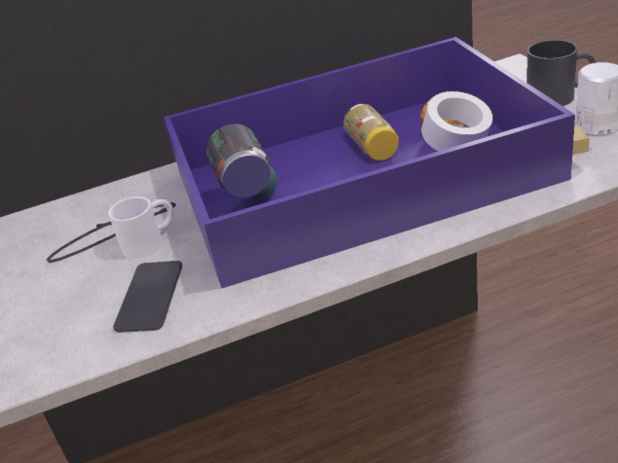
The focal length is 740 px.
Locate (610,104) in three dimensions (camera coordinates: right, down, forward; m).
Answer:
(0.519, -0.219, 1.300)

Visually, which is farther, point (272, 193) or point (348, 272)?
point (272, 193)

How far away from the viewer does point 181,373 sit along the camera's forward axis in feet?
6.762

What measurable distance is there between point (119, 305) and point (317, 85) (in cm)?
58.9

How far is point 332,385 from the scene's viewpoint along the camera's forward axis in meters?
2.205

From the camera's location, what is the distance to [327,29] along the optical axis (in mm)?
1706

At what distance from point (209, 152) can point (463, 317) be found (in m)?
1.360

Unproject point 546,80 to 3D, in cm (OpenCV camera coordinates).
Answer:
(44.7, -28.5, 141.8)

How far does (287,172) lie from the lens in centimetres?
138.8

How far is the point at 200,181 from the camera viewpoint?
1.409 meters

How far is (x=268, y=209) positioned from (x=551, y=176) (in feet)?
1.564

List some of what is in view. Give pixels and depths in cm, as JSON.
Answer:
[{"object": "mug", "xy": [140, 229], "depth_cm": 120.6}, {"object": "jar", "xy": [238, 160], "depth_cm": 117.9}, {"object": "phone", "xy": [148, 297], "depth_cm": 113.3}]

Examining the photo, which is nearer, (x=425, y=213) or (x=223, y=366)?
(x=425, y=213)

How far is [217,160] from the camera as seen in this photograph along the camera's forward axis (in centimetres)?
120.1

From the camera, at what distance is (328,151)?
143.2cm

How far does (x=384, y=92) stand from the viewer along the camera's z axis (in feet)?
4.913

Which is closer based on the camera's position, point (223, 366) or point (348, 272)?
point (348, 272)

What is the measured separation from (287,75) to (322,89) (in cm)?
29.8
